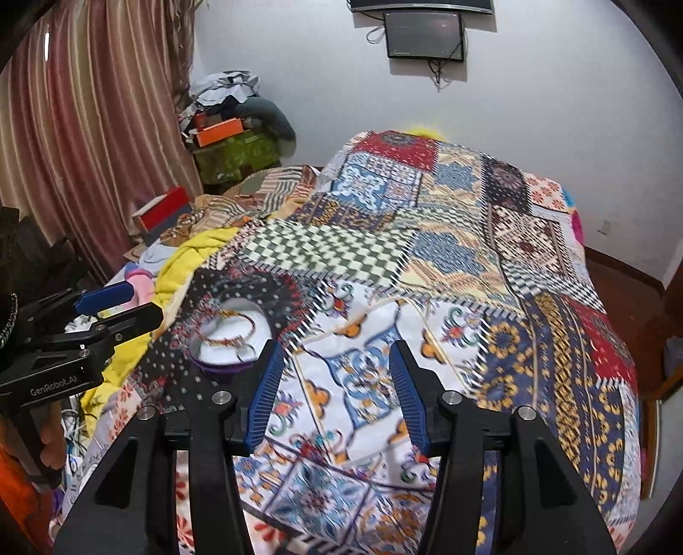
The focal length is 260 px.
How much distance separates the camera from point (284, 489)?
0.170 metres

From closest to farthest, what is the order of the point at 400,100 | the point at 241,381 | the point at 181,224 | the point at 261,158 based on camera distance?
the point at 241,381, the point at 181,224, the point at 400,100, the point at 261,158

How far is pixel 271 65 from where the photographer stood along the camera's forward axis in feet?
4.135

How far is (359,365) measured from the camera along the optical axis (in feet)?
0.873

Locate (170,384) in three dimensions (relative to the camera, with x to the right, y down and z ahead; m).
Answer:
(-0.194, 0.121, 0.255)

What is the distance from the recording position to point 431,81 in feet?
3.297

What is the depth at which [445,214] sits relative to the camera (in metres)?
0.521

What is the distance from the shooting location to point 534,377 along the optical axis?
0.181m

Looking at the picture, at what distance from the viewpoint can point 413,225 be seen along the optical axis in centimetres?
46.0

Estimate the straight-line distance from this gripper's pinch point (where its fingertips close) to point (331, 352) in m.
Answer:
0.152

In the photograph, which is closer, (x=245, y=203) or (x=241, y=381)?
(x=241, y=381)

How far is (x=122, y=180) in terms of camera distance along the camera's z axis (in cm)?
120.2

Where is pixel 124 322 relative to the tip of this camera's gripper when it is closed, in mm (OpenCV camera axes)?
(-136, -10, 2)

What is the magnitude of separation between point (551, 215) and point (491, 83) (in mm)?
914

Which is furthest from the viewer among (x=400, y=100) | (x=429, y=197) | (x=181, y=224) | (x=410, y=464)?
(x=400, y=100)

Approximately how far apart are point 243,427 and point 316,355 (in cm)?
21.1

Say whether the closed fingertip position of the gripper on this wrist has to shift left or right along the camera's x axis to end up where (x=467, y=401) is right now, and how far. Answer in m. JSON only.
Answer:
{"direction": "right", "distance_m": 0.043}

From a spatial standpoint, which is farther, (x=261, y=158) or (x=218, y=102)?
(x=261, y=158)

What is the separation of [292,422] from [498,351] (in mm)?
223

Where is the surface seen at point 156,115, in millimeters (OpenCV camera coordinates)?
(-1178, -1124, 1207)

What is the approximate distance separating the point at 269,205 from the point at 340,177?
46.1 centimetres

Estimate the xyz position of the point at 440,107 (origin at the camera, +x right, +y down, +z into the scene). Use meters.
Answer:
(0.573, -0.928, 1.092)

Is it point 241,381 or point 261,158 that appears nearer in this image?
point 241,381

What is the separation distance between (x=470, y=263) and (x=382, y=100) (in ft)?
4.268

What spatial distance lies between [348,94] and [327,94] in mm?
143

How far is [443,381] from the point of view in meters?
0.237

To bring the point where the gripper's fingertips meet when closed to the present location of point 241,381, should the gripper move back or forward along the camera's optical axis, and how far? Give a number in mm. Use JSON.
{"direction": "back", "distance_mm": 43}
